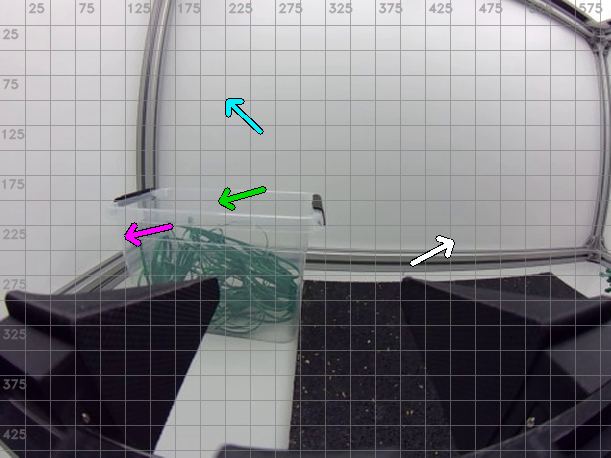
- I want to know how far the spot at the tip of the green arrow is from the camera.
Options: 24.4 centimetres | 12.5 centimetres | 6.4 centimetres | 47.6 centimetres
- 47.6 centimetres
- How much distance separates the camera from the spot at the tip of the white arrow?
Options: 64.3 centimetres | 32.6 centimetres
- 64.3 centimetres
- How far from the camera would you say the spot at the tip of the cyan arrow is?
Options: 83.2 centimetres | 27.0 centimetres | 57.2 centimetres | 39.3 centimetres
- 57.2 centimetres
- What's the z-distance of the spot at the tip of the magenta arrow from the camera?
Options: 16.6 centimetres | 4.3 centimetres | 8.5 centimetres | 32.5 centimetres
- 32.5 centimetres
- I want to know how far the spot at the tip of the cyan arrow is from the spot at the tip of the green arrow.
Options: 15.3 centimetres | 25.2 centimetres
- 25.2 centimetres
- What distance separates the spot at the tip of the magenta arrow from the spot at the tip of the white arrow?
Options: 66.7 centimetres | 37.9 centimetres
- 66.7 centimetres
